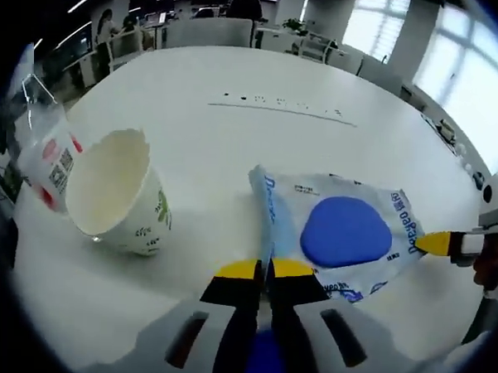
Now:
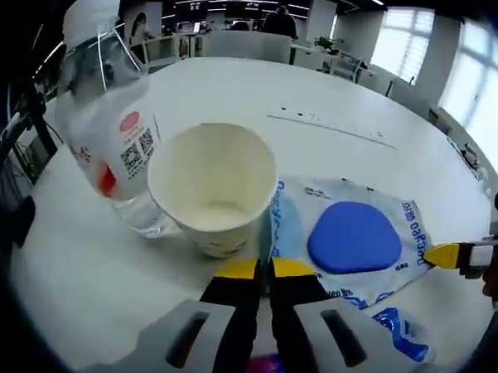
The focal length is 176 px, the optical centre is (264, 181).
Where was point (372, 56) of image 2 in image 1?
[343, 36]
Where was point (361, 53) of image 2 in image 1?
[332, 33]
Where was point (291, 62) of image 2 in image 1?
[257, 46]
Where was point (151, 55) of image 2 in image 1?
[115, 53]
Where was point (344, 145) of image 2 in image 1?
[292, 125]
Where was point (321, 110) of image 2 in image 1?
[271, 91]
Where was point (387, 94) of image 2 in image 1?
[358, 73]
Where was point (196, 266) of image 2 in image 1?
[133, 264]
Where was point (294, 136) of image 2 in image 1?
[234, 121]
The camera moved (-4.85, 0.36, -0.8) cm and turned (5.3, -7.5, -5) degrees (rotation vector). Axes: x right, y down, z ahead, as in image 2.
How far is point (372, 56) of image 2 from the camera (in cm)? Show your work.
Match in image 1: (343, 36)
Lens distortion: too large to triangulate
Estimated depth ~ 264.5 cm
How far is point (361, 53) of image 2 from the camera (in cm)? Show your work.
Match in image 1: (332, 33)
Lens distortion: too large to triangulate
Estimated depth ~ 294.3 cm
